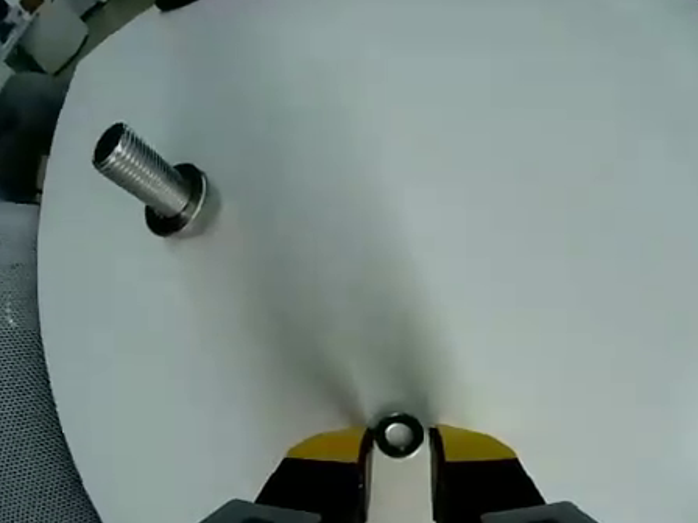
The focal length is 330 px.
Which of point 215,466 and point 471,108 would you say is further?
point 471,108

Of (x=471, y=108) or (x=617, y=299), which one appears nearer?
(x=617, y=299)

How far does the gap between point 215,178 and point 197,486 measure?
152 mm

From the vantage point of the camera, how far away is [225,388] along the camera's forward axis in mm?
129

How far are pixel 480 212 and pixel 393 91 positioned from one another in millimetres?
80

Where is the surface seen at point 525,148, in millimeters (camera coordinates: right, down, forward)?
(86, -58, 141)

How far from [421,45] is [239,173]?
13.0 cm

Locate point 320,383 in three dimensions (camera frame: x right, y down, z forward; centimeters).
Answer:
(-1.2, 4.8, 12.5)

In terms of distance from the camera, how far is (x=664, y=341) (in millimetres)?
108

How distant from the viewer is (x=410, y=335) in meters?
0.126

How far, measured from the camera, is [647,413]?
0.100 m

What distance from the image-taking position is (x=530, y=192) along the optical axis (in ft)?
0.444

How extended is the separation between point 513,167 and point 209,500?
0.710ft

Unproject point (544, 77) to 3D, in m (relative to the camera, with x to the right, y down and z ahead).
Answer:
(0.115, -0.117, 0.153)

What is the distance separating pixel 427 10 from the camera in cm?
17.7

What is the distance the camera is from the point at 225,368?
13.1 centimetres

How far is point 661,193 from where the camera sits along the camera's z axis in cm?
12.7

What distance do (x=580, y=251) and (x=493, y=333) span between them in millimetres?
60

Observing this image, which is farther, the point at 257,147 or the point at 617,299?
the point at 257,147

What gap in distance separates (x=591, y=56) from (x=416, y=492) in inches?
11.55

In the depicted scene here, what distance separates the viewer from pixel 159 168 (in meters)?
0.110
